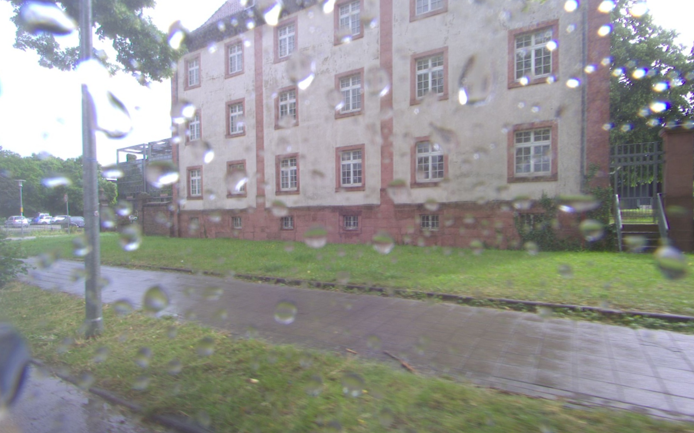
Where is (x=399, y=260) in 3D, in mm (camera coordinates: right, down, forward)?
(1334, 1081, 9304)

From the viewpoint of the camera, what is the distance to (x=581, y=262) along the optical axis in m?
8.78

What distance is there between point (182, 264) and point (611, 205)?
1317 cm

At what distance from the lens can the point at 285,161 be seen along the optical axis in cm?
1916

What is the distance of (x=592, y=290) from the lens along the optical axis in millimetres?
5718

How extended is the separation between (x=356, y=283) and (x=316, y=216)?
1140 cm

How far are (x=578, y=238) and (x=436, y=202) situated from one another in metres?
4.99

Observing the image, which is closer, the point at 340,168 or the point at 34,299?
the point at 34,299

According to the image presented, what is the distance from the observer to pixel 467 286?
619 cm

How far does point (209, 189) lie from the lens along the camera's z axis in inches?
871

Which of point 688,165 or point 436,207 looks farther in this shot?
point 436,207

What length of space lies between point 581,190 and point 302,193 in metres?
11.7

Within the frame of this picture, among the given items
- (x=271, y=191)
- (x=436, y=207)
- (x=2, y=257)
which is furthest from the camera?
(x=271, y=191)

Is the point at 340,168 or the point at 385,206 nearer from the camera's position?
the point at 385,206

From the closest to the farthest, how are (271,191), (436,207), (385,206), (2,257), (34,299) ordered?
1. (34,299)
2. (2,257)
3. (436,207)
4. (385,206)
5. (271,191)

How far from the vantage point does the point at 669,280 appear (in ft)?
20.6

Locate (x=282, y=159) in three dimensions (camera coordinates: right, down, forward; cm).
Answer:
(-339, -288, 1927)

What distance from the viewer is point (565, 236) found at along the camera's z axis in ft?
41.1

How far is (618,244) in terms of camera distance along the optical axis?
445 inches

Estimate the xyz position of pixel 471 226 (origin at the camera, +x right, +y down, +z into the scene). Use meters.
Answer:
(4.77, 0.38, 14.11)

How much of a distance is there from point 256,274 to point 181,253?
5427 mm

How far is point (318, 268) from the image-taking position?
8.27 meters

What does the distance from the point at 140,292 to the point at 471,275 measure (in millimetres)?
6466
